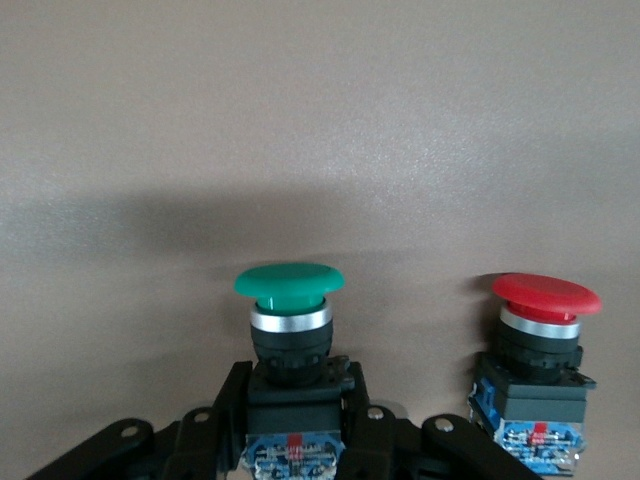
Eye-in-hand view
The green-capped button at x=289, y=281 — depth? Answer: The green-capped button at x=289, y=281 is at a depth of 5.1 in.
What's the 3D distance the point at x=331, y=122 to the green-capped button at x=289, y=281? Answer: distance from the point at x=331, y=122 to the green-capped button at x=289, y=281 is roughly 2.8 in
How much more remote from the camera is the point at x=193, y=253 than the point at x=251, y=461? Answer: The difference in camera distance, the point at x=193, y=253 minus the point at x=251, y=461, is 1.5 in.
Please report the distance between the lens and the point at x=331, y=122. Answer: The point at x=331, y=122 appears at a camera distance of 6.3 in.
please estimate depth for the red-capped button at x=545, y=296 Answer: By my estimate, the red-capped button at x=545, y=296 is 5.7 in from the camera.
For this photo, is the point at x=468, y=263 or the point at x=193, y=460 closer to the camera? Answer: Of the point at x=468, y=263 and the point at x=193, y=460, the shallower in depth is the point at x=193, y=460.
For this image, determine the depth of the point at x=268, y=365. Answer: The point at x=268, y=365 sits 5.2 in from the camera.
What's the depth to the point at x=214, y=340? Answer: The depth of the point at x=214, y=340 is 6.7 in.
